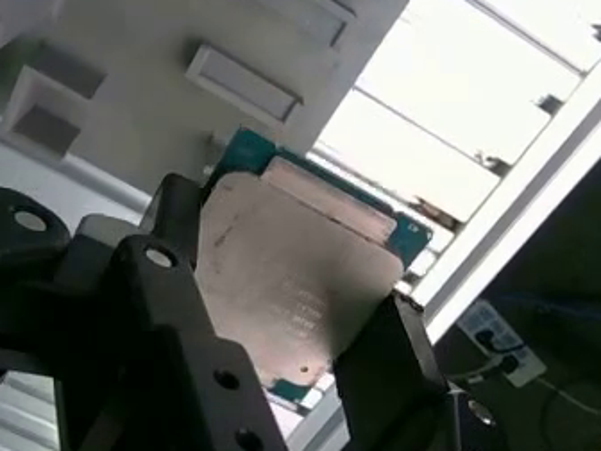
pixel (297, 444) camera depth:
0.475 m
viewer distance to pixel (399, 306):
0.149 m
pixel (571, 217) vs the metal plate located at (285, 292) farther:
Pixel (571, 217)
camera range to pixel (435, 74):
0.370 m
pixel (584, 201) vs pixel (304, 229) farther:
Pixel (584, 201)
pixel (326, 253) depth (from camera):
0.145 m
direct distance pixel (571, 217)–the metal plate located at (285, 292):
1.241 m
